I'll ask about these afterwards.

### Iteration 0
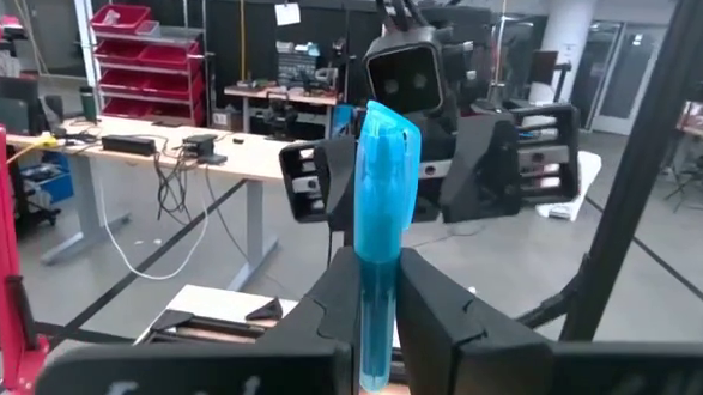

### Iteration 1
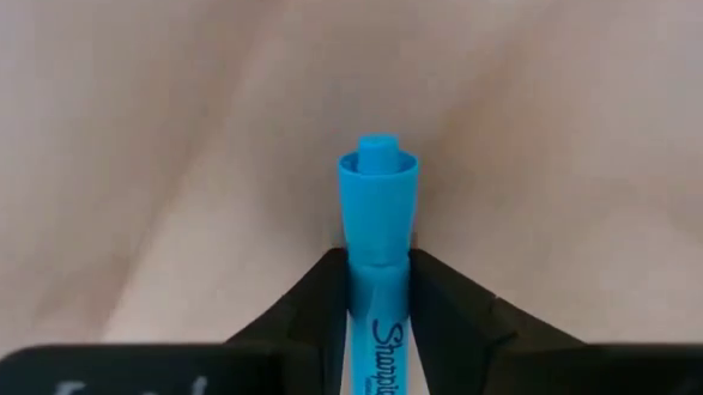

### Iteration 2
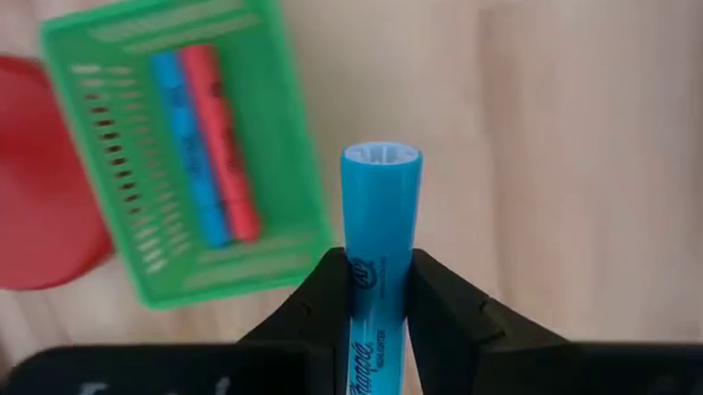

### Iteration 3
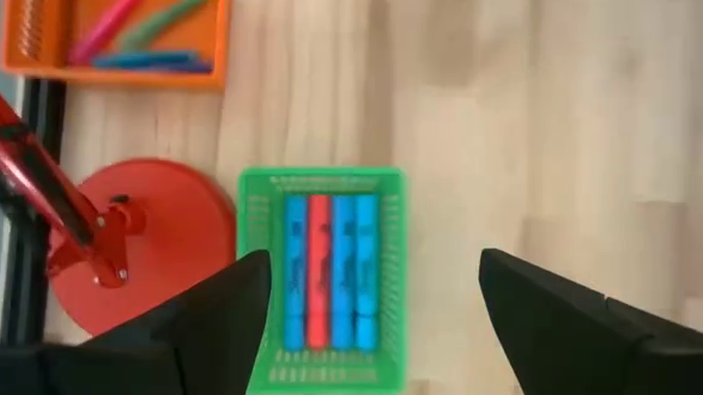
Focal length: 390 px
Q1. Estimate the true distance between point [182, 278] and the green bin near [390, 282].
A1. I get 0.16 m.

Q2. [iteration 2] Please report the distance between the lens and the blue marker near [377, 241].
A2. Roughly 0.09 m from the viewpoint.

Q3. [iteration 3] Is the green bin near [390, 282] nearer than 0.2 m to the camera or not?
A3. No

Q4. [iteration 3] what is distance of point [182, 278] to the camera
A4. It's roughly 0.29 m from the lens.

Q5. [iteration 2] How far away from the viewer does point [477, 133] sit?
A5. 0.25 m.

